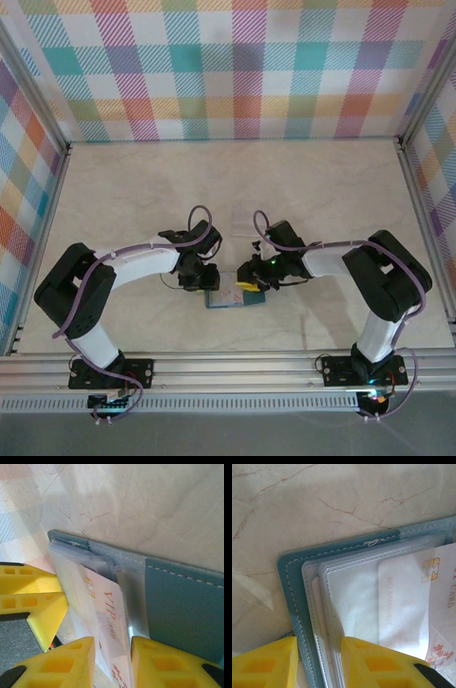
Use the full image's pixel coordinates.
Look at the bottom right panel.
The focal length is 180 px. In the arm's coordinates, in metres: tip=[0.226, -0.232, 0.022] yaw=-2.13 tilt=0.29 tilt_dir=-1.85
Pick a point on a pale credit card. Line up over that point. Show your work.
Pale credit card: pixel (451, 585)
Going straight down, the gripper lands at: (317, 641)
Gap right in the image ≈ 0.072 m
Gap up in the image ≈ 0.026 m
Image right, in the arm's axes = (cos(yaw), sin(yaw)) = (cos(-2.13), sin(-2.13)) = (-0.531, -0.848)
Image up, in the arm's axes = (-sin(yaw), cos(yaw)) = (0.848, -0.531)
Move = gap right × image right + gap up × image up = 0.072 × (-0.531, -0.848) + 0.026 × (0.848, -0.531) = (-0.016, -0.075) m
Target = tip + move = (0.226, -0.232) + (-0.016, -0.075) = (0.210, -0.307) m
Length of the move = √((-0.016)² + (-0.075)²) = 0.077 m
Already lined up (within 0.02 m)? 0.077 ≥ 0.02, so no
